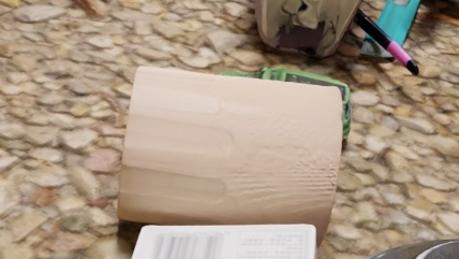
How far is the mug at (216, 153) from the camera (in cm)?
52.3
